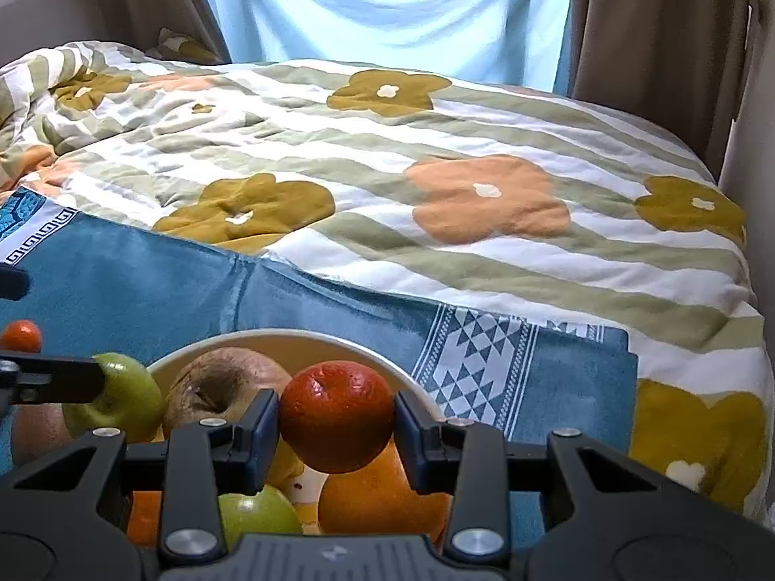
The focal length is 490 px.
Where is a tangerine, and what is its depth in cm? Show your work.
Location: (338, 407)
Endpoints: (336, 360), (336, 473)
Apparent size = 473 - 360 = 113 px
Physical size ≈ 3.1 cm
Distance = focal length * physical size / apparent size = 490 * 3.1 / 113 = 13.4 cm
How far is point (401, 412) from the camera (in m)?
0.121
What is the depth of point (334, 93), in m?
1.153
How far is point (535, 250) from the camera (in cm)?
67.9
